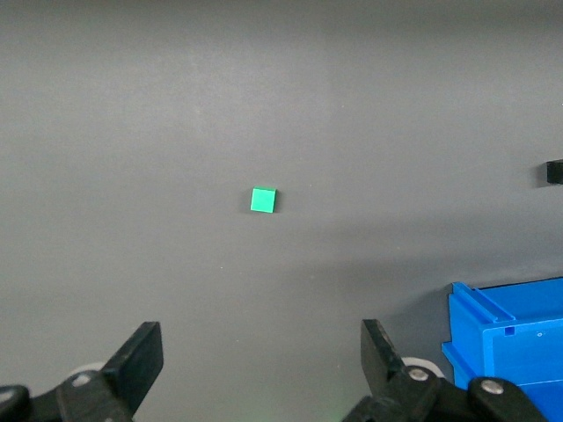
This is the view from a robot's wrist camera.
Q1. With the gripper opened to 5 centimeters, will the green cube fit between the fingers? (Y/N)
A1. Y

